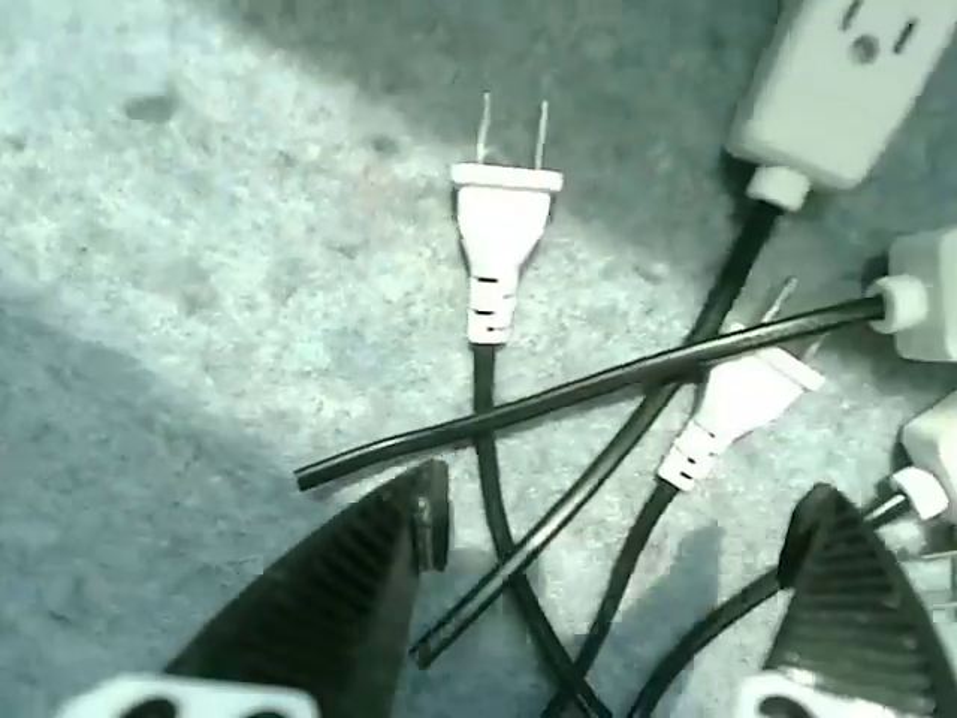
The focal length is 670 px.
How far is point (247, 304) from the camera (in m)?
0.155
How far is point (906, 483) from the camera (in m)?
0.151
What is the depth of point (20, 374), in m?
0.156
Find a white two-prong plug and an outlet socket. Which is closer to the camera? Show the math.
White two-prong plug: pixel (501, 225), depth ≈ 15.3 cm
Outlet socket: pixel (838, 77), depth ≈ 13.0 cm
Comparison: 13.0 < 15.3
Answer: outlet socket
